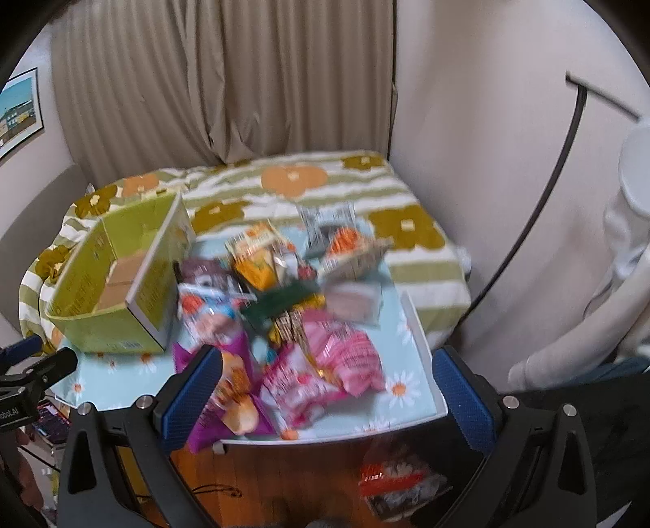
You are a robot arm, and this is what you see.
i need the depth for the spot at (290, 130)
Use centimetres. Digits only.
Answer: 128.0
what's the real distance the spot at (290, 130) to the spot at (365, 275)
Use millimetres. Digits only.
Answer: 1246
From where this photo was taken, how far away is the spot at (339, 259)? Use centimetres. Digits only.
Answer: 35.1
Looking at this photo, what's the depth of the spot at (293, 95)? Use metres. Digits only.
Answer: 1.109
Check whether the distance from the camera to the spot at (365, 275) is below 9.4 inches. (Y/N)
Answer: N.
